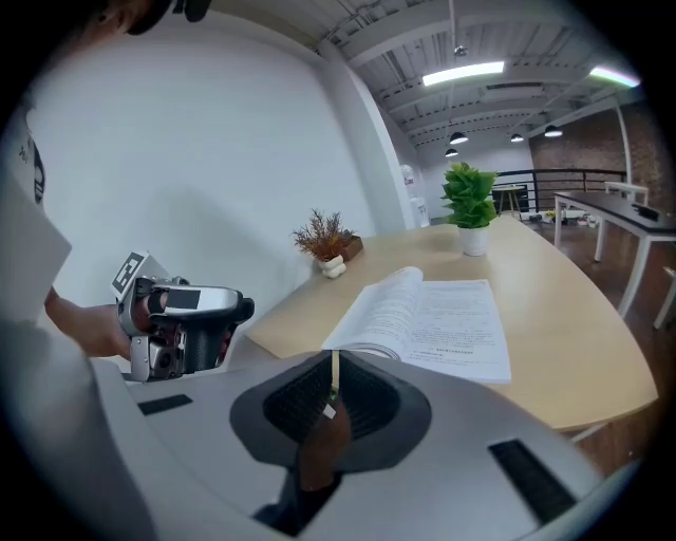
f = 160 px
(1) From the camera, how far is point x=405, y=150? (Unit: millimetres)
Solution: Roughly 3592 millimetres.
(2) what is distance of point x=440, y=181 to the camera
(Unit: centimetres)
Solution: Roughly 414.1 centimetres.
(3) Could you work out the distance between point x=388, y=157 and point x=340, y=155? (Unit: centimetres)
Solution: Roughly 48.9 centimetres.
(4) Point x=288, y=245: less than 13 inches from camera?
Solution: No.
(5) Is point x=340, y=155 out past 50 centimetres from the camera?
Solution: Yes.
